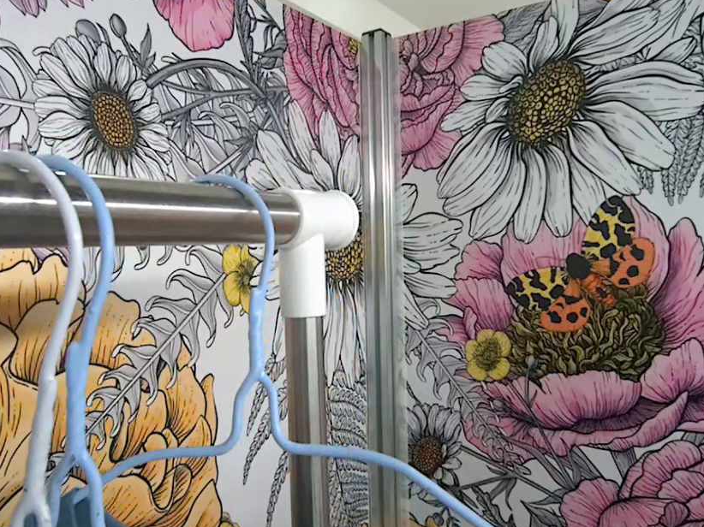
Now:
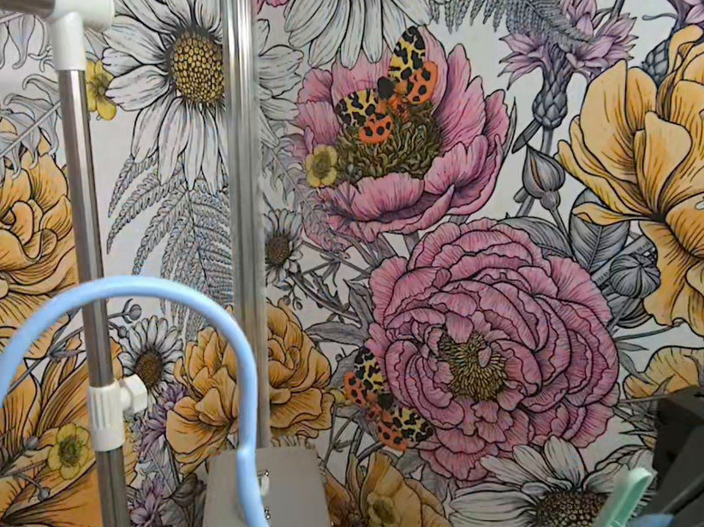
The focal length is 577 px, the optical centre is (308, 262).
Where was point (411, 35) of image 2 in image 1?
[613, 206]
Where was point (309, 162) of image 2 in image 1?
[471, 349]
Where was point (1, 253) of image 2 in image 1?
[128, 509]
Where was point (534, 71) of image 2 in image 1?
out of view
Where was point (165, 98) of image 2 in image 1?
hidden
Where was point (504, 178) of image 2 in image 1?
out of view
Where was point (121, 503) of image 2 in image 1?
out of view
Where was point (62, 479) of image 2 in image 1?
out of view
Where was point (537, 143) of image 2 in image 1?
out of view
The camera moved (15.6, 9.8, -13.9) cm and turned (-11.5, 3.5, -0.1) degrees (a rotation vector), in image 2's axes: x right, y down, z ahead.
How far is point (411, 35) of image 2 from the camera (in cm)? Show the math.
Match in image 1: (613, 206)
Lens distortion: small, but non-square pixels can throw off triangulation
Depth ≈ 75.3 cm
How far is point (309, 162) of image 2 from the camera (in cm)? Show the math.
Match in image 1: (471, 349)
Lens distortion: small
With the camera's turn undone = (471, 349) rotated by (11.5, -3.5, 0.1) degrees = (432, 232)
Shift in x = 432 − 309 = 123 px
Pixels from centre = 432 − 308 = 124 px
Depth = (focal length × move right − pixels from centre × move ahead) / shift = (577 × 15.6 − 124 × (-13.9)) / 123 = (9001.2 − (-1723.6)) / 123 = 10724.8 / 123 = 87.2 cm
